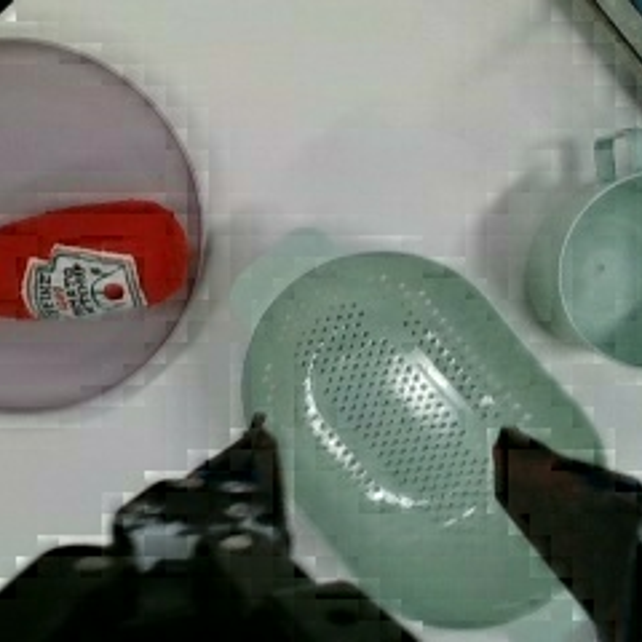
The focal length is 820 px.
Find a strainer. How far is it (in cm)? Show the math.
Position in the image: (391, 370)
Opposite edges: (302, 509), (518, 338)
Span in pixels = √((518 - 302)² + (509 - 338)²) = 275 px
Physical span ≈ 17.4 cm
Distance = focal length × physical span / span in pixels = 820 × 17.4 / 275 = 51.9 cm
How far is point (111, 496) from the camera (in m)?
0.568
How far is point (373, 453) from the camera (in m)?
0.535
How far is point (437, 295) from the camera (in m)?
0.521
